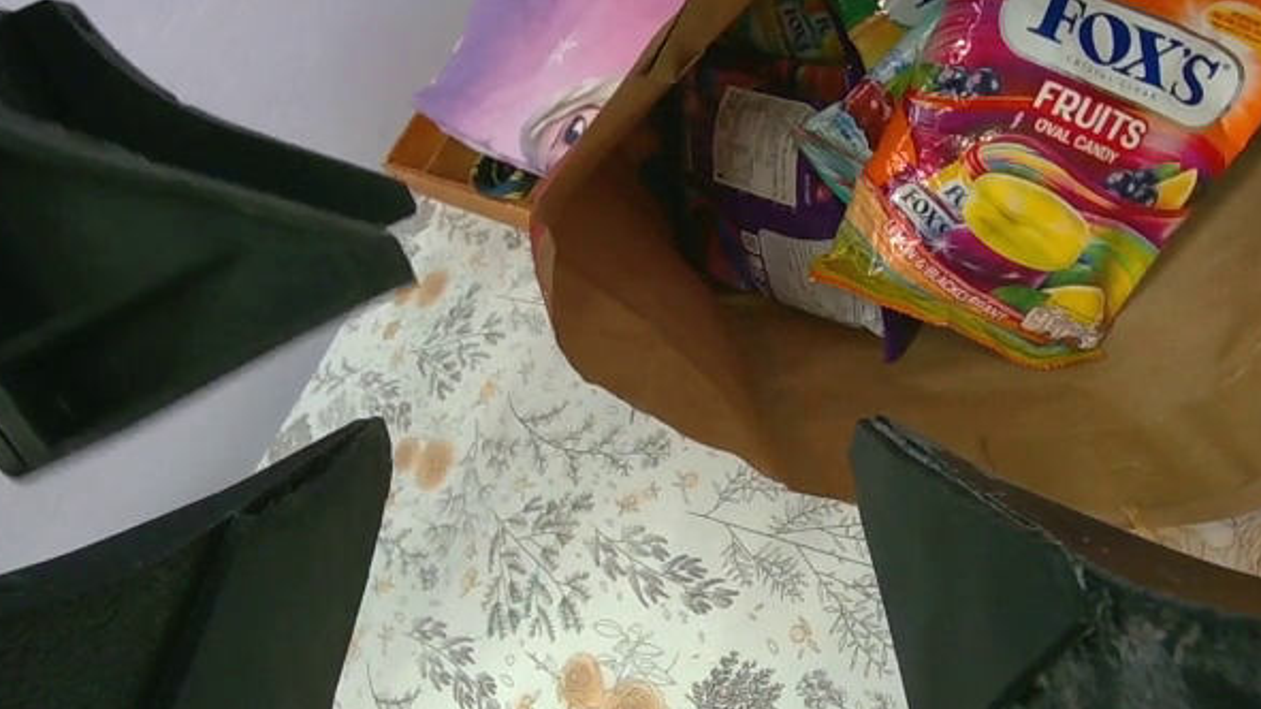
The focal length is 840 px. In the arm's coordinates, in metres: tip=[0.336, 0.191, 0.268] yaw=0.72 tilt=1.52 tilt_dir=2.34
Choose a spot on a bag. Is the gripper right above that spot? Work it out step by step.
Bag: at (1174, 430)
Spot straight below the gripper: (1032, 700)
Gap right in the image ≈ 0.079 m
Gap up in the image ≈ 0.086 m
Image right, in the arm's axes = (cos(yaw), sin(yaw)) = (cos(0.72), sin(0.72)) = (0.752, 0.659)
Image up, in the arm's axes = (-sin(yaw), cos(yaw)) = (-0.659, 0.752)
Move = gap right · image right + gap up · image up = 0.079 · (0.752, 0.659) + 0.086 · (-0.659, 0.752) = (0.003, 0.117) m
New position = tip + move = (0.336, 0.191) + (0.003, 0.117) = (0.339, 0.308) m
Length of the move = √(0.003² + 0.117²) = 0.117 m
Lined up (within 0.02 m)? 0.117 ≥ 0.02, so no
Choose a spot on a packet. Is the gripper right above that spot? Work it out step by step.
Packet: at (1012, 210)
Spot straight below the gripper: (1032, 700)
Gap right in the image ≈ 0.057 m (measured in the arm's xy plane; from this camera angle, the point appears left of the landing spot)
Gap up in the image ≈ 0.161 m
Image right, in the arm's axes = (cos(yaw), sin(yaw)) = (cos(0.72), sin(0.72)) = (0.752, 0.659)
Image up, in the arm's axes = (-sin(yaw), cos(yaw)) = (-0.659, 0.752)
Move = gap right · image right + gap up · image up = 0.057 · (0.752, 0.659) + 0.161 · (-0.659, 0.752) = (-0.063, 0.159) m
New position = tip + move = (0.336, 0.191) + (-0.063, 0.159) = (0.273, 0.350) m
Length of the move = √((-0.063)² + 0.159²) = 0.171 m
Lined up (within 0.02 m)? 0.171 ≥ 0.02, so no
